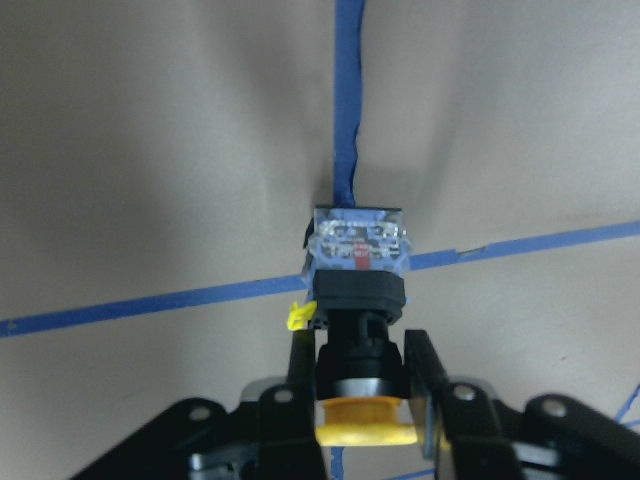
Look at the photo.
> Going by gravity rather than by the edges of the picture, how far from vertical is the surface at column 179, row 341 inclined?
About 90°.
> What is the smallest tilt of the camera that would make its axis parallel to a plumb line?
About 42°.
